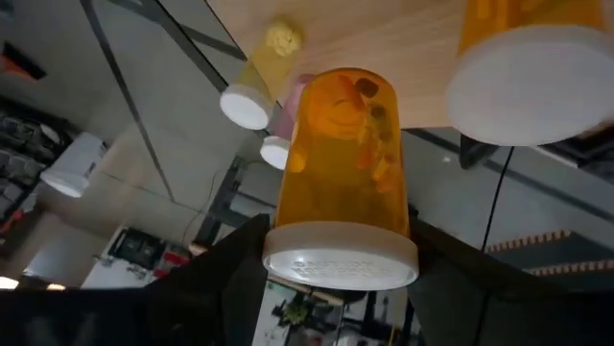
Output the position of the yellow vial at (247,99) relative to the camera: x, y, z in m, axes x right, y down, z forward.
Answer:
(-0.029, -0.036, 0.146)
